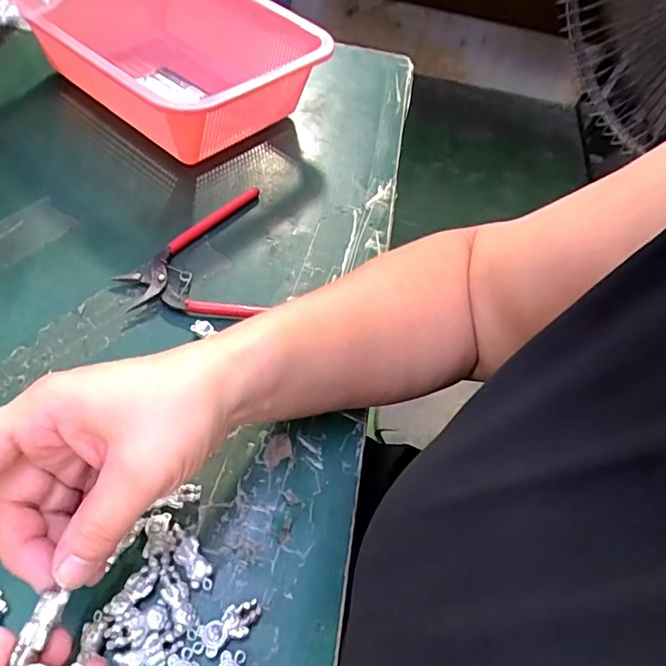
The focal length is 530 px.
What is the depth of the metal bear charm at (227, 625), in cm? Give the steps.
Endpoints: (193, 649), (260, 607)
True span ≈ 3.7 cm
Span in the image = √((260 - 193)² + (649 - 607)²) = 79 px
Distance = focal length · true span / span in the image = 530 · 3.7 / 79 = 24.8 cm
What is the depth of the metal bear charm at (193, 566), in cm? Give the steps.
Endpoints: (181, 539), (210, 589)
True span ≈ 2.8 cm
Span in the image = √((210 - 181)² + (589 - 539)²) = 58 px
Distance = focal length · true span / span in the image = 530 · 2.8 / 58 = 25.6 cm
